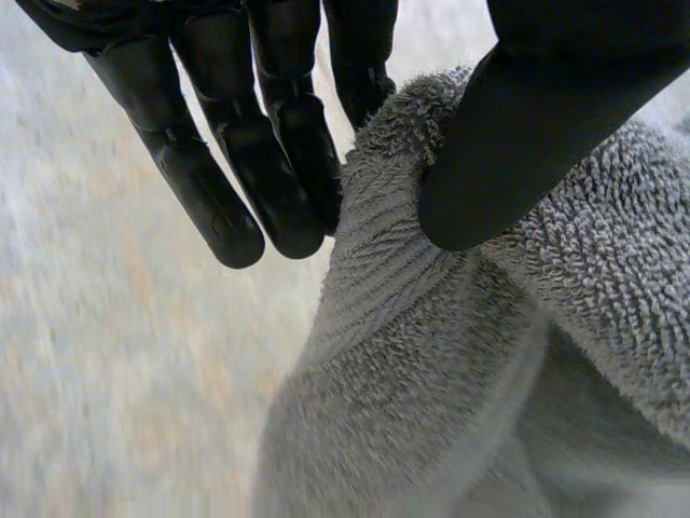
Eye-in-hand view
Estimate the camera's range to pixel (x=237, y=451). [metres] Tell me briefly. Pixel (x=237, y=451) sits about 0.472m away.
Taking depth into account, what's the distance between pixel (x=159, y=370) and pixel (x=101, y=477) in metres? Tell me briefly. ~0.126m
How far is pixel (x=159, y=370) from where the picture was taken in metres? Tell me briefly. About 0.462m from the camera.
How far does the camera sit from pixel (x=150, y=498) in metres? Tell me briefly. The depth is 0.451m.
